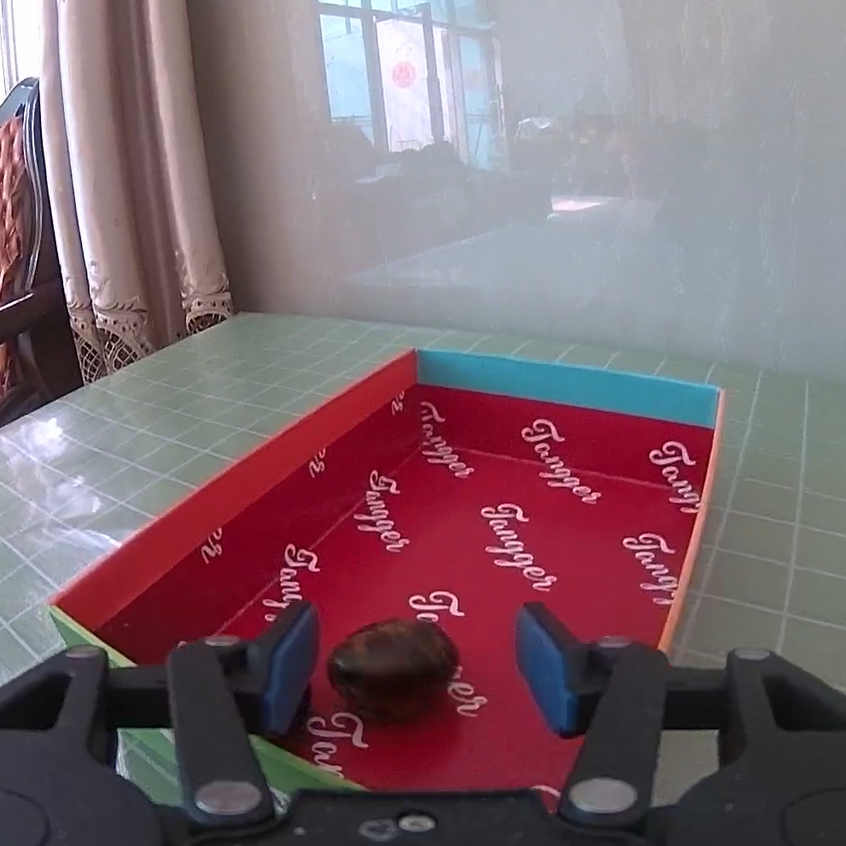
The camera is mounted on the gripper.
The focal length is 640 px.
Width of the dark fruit greater than 6 centimeters? no
Checking: how far is the green checked tablecloth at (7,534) from the dark fruit at (393,671) in cm? Digits only. 26.1
